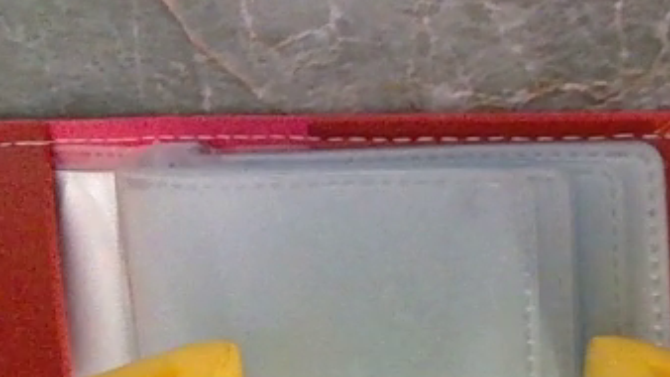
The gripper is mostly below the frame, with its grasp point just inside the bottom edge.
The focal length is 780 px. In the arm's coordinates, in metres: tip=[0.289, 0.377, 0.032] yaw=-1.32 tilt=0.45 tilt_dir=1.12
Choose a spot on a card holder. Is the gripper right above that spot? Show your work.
Card holder: at (397, 318)
Spot straight below the gripper: (427, 351)
Error right in the picture ≈ -0.004 m
Error up in the picture ≈ 0.004 m
Picture right, in the arm's axes = (cos(yaw), sin(yaw)) = (cos(-1.32), sin(-1.32)) = (0.248, -0.969)
Picture up, in the arm's axes = (-sin(yaw), cos(yaw)) = (0.969, 0.248)
Move = error right × picture right + error up × picture up = -0.004 × (0.248, -0.969) + 0.004 × (0.969, 0.248) = (0.003, 0.005) m
Target = tip + move = (0.289, 0.377) + (0.003, 0.005) = (0.292, 0.382) m
Length of the move = √(0.003² + 0.005²) = 0.006 m
Lined up (within 0.02 m)? 0.006 < 0.02, so yes
